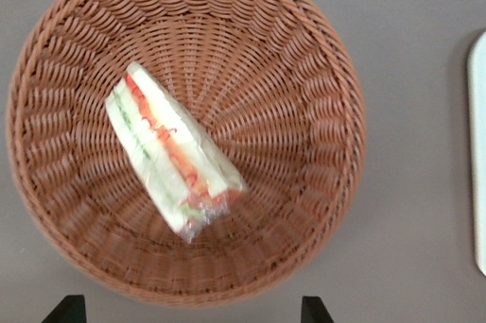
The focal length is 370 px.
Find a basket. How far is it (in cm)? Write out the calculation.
Location: (297, 93)
Edges: (7, 129), (364, 129)
Size in pixels = 364 - 7 = 357 px
Actual size ≈ 28.7 cm
Distance = focal length · actual size / size in pixels = 370 · 28.7 / 357 = 29.7 cm
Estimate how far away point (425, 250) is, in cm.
38.6
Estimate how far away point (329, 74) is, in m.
0.29
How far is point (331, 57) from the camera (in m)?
0.28
